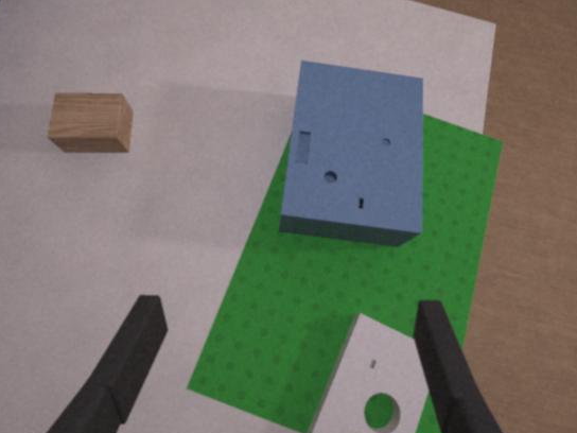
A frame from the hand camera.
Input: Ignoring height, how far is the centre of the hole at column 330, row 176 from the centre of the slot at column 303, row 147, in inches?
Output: 1.8 in.
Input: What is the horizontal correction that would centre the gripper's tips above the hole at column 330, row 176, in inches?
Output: 6.2 in.
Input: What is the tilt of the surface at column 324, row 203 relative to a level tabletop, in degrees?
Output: 0°.
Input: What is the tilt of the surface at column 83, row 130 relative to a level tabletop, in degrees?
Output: 0°.
